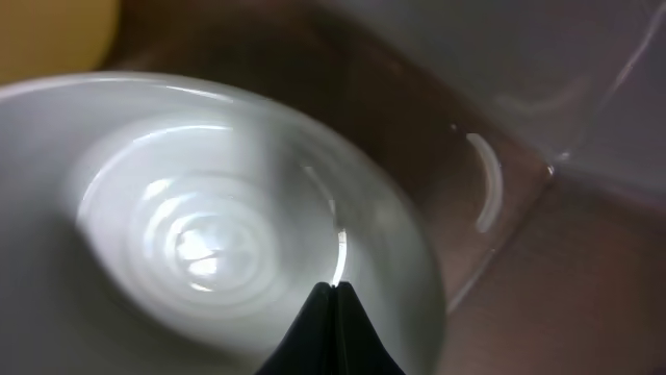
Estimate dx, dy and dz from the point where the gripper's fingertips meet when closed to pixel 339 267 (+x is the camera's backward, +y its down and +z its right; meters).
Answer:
(-0.032, -0.004, 0.004)

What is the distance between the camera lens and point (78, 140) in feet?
0.34

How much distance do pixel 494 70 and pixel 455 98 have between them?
0.61 inches

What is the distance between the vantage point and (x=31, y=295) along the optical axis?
0.12 meters

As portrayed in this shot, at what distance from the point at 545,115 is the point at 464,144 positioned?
0.100ft

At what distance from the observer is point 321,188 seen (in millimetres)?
116

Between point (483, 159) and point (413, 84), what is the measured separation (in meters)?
0.04

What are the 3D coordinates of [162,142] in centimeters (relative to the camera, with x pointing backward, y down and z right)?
(-10.7, -1.4, -5.3)

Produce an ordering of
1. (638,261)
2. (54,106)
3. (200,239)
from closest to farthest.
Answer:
1. (54,106)
2. (200,239)
3. (638,261)

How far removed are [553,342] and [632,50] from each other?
4.99 inches

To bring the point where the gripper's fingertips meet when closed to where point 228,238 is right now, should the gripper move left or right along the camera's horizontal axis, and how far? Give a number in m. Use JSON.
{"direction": "left", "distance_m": 0.035}

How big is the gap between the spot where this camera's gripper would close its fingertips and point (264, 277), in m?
0.04

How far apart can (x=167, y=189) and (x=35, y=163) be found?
0.04 meters

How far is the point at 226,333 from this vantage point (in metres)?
0.13

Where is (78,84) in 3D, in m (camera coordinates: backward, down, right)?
(-0.095, -0.029, -0.072)

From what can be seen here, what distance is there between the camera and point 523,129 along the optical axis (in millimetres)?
120

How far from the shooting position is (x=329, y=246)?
0.407ft

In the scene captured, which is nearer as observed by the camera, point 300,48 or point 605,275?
point 300,48

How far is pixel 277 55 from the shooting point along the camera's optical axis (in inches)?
4.07

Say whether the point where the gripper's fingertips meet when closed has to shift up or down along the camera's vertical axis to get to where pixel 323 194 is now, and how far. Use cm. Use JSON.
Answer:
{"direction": "up", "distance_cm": 3.2}

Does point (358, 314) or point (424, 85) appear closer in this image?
point (358, 314)

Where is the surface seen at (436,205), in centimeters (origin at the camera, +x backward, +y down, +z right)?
(-12.7, 0.7, 4.0)

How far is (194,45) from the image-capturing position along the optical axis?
10.0cm

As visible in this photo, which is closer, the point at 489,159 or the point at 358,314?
the point at 358,314

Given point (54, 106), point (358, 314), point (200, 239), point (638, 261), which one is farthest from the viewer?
point (638, 261)

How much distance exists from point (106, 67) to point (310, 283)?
97mm

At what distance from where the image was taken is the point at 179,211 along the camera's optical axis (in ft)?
0.38
